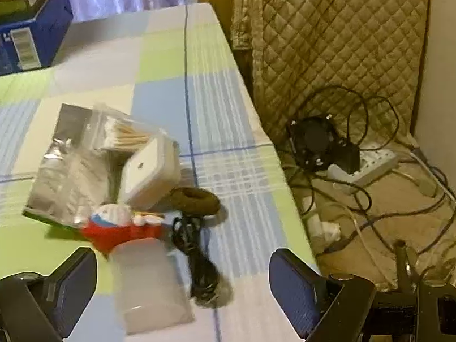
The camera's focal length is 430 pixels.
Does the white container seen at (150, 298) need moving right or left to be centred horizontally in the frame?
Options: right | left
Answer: right
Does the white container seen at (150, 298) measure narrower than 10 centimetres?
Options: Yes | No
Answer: Yes
